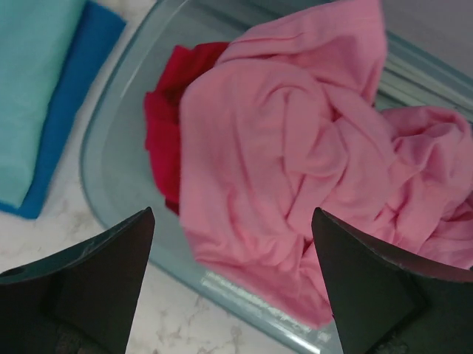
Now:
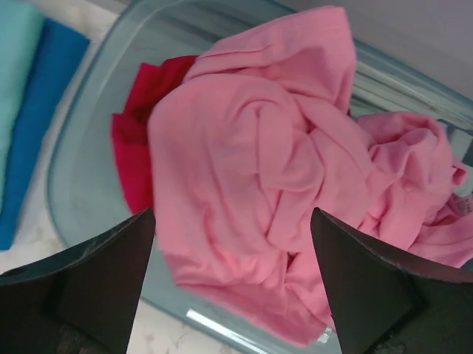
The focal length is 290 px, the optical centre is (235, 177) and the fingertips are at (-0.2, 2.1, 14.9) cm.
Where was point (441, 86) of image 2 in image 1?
[471, 83]
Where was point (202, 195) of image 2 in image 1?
[227, 176]
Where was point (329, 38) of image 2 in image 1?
[361, 29]
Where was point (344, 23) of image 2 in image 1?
[376, 15]
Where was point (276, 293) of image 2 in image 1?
[290, 276]
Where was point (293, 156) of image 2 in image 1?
[318, 142]
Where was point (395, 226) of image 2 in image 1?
[413, 218]
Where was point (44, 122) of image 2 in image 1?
[79, 98]
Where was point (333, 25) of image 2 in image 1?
[366, 16]
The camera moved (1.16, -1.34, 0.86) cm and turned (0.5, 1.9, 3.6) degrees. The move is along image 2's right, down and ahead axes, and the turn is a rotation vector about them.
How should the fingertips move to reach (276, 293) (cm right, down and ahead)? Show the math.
Match in image 1: (290, 276)
Lens distortion: small
Corrected for the turn = (290, 276) rotated by (-0.5, -1.9, -3.6) degrees = (286, 275)
Shift in y = 275 - 293 = -18 px
Pixels from centre = 275 - 177 = 98 px
Depth = (focal length × move down - pixels from centre × move ahead) / shift = (290 × (-1.34) - 98 × 0.86) / (-18) = (-388.6 - 84.28) / (-18) = -472.88 / (-18) = 26.3 cm
Right of the camera = (x - centre x) × depth / focal length = (276 - 235) × 26.3 / 290 = 3.7 cm
Down from the camera = (y - centre y) × depth / focal length = (293 - 177) × 26.3 / 290 = 10.5 cm
From the fingertips = (right, down, depth) - fingertips = (3.7, 10.5, 26.3) - (-0.2, 2.1, 14.9) = (3.9, 8.4, 11.4) cm
If I closed now, would that point be between the fingertips? no
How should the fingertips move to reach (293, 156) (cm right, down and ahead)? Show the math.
Match in image 1: (318, 142)
Lens distortion: small
Corrected for the turn = (318, 142) rotated by (-0.5, -1.9, -3.6) degrees = (305, 140)
Shift in y = 140 - 156 = -16 px
Pixels from centre = 140 - 177 = -37 px
Depth = (focal length × move down - pixels from centre × move ahead) / shift = (290 × (-1.34) - (-37) × 0.86) / (-16) = (-388.6 - (-31.82)) / (-16) = -356.78 / (-16) = 22.3 cm
Right of the camera = (x - centre x) × depth / focal length = (293 - 235) × 22.3 / 290 = 4.5 cm
Down from the camera = (y - centre y) × depth / focal length = (156 - 177) × 22.3 / 290 = -1.6 cm
From the fingertips = (right, down, depth) - fingertips = (4.5, -1.6, 22.3) - (-0.2, 2.1, 14.9) = (4.7, -3.7, 7.4) cm
If I closed now, would that point be between the fingertips? no
